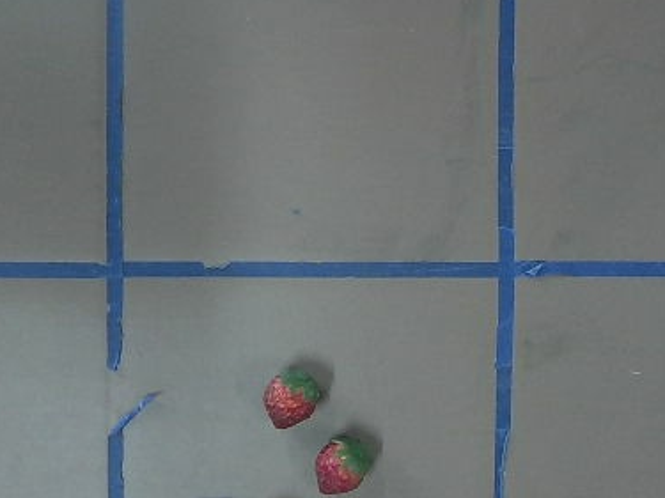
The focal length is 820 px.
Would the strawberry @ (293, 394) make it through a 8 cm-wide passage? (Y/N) Y
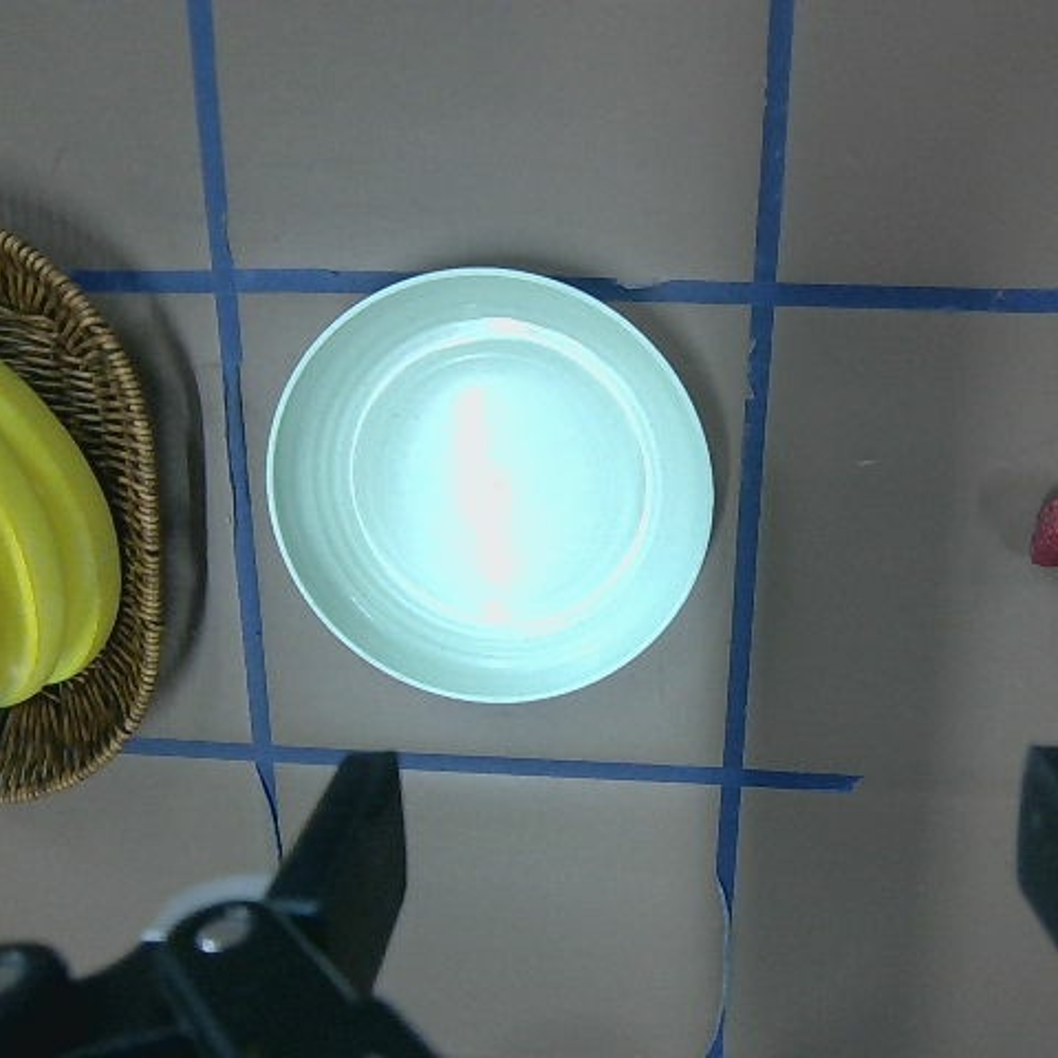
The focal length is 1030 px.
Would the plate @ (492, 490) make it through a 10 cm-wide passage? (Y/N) N
